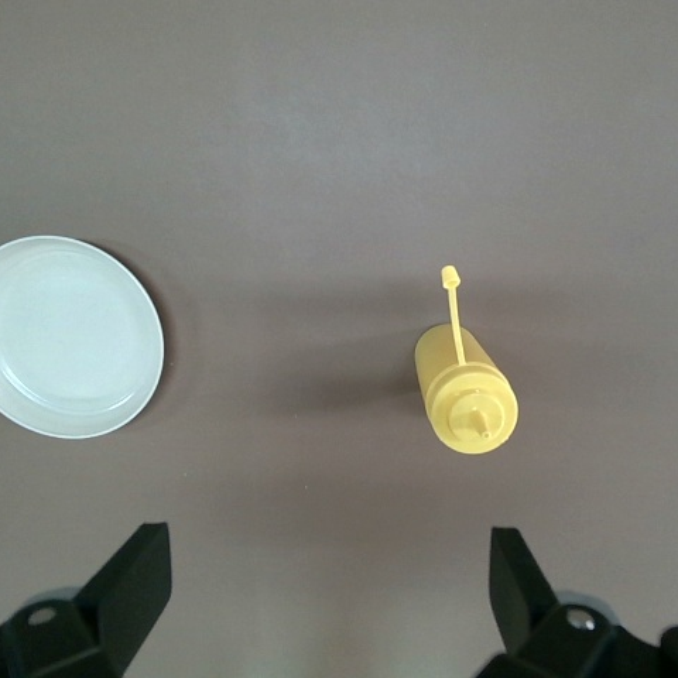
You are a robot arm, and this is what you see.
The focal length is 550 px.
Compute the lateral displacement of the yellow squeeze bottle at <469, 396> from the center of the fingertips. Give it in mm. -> 80 mm to the right
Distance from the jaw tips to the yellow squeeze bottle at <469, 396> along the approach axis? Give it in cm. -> around 21.0 cm
